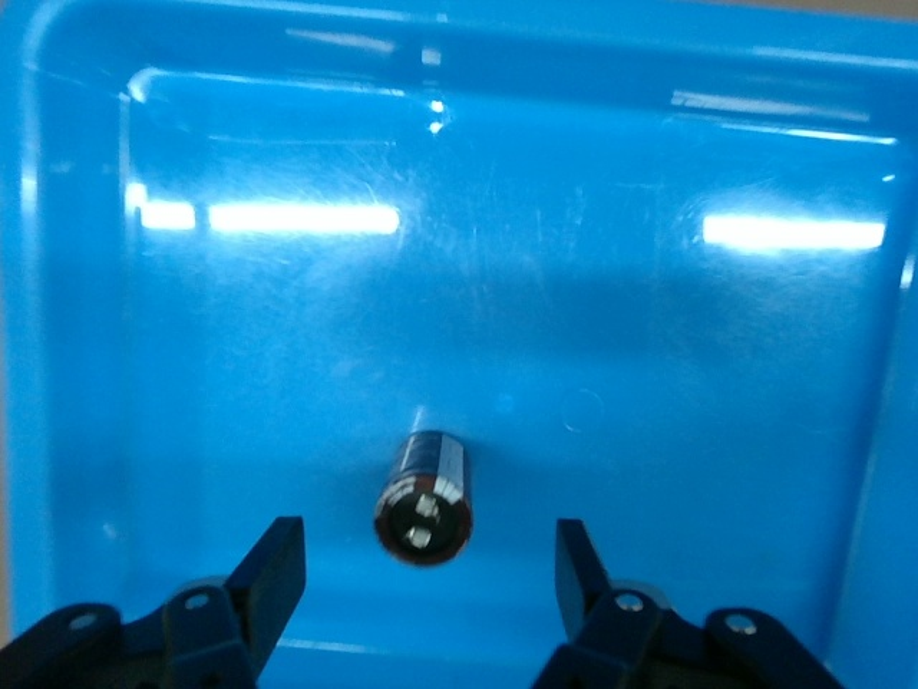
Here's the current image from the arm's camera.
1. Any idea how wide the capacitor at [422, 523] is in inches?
About 1.0 inches.
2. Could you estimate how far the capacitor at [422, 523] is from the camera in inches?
About 6.4 inches.
